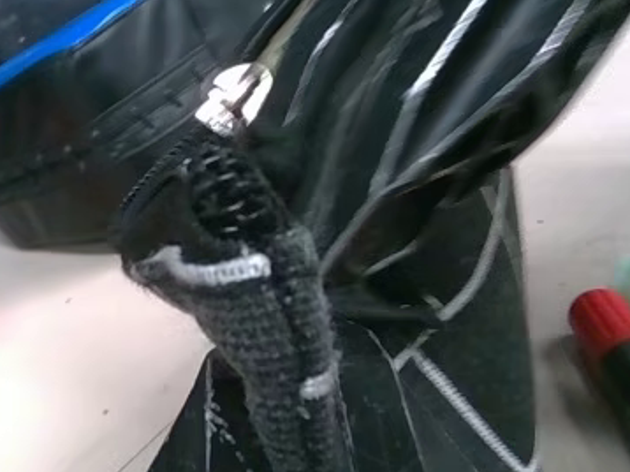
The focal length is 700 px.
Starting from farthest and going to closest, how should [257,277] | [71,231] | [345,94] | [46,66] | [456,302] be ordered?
[71,231] > [46,66] > [456,302] > [345,94] > [257,277]

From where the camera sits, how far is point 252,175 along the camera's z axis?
0.215ft

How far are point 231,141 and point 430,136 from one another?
0.021m

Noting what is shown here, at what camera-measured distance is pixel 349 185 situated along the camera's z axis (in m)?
0.075

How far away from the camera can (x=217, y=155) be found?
2.65 inches

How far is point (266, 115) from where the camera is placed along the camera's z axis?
0.255 feet

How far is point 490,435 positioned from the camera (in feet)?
0.355

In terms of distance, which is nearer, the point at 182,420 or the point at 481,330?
the point at 182,420

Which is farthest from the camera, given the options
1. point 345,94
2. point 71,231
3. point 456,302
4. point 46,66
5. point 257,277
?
point 71,231

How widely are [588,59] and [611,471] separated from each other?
0.403ft

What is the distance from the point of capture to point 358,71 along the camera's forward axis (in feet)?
0.264

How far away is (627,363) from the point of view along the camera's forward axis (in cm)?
18.7

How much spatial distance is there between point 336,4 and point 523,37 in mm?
21

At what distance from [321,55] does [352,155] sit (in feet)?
0.043

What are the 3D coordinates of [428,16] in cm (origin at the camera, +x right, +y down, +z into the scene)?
(1.2, -2.4, 8.2)

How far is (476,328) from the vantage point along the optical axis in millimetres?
112

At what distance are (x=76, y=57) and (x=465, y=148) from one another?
0.313 metres

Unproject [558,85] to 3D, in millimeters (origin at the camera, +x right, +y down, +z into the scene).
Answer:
(26, -16, 80)

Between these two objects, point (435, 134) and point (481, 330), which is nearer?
point (435, 134)

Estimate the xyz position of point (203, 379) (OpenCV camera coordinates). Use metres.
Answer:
(-0.012, 0.016, 0.073)

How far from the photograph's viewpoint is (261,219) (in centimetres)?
6.2

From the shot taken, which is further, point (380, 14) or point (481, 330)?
point (481, 330)
